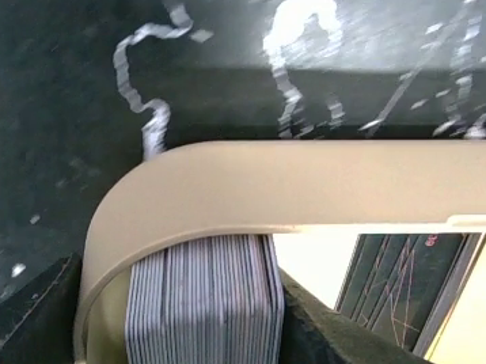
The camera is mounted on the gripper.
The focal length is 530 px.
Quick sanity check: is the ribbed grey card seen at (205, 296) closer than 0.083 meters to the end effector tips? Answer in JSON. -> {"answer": true}
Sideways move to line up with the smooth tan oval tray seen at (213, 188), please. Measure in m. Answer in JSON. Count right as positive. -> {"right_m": 0.010}
